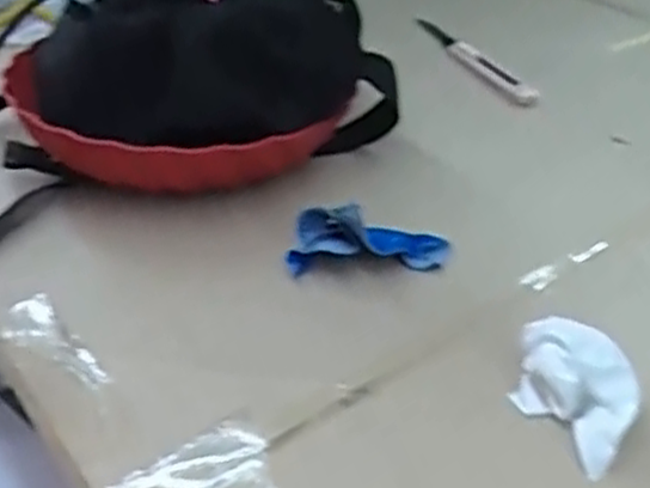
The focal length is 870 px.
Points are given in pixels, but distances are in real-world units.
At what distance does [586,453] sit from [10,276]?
0.339 m

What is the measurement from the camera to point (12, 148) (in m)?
0.595

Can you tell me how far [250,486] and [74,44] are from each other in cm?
34.8

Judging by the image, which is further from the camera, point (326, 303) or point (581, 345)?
point (326, 303)

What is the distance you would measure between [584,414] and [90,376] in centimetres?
24.7

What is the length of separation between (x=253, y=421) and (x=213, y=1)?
0.285 m

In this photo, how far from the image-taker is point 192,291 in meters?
0.492

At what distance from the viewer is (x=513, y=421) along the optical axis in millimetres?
397

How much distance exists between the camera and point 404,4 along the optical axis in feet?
2.944

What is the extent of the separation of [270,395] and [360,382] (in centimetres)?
4.4

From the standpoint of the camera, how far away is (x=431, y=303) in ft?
1.497

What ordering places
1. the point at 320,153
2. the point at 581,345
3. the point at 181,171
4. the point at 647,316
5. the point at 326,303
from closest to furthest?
the point at 581,345 → the point at 647,316 → the point at 326,303 → the point at 181,171 → the point at 320,153

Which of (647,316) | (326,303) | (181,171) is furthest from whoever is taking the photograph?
(181,171)

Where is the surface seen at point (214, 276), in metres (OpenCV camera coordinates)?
(-0.063, 0.019, 0.497)

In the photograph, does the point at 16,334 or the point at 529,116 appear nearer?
the point at 16,334

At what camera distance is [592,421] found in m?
0.375

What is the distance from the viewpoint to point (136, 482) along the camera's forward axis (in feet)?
1.299

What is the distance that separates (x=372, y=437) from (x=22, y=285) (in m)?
0.235

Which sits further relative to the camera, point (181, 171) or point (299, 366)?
point (181, 171)

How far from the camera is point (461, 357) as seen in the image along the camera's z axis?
425mm

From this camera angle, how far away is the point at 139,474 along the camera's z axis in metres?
0.398

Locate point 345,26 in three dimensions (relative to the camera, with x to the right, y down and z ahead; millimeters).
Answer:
(13, -133, 531)

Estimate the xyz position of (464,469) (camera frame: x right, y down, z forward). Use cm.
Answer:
(6.2, 10.0, 38.3)
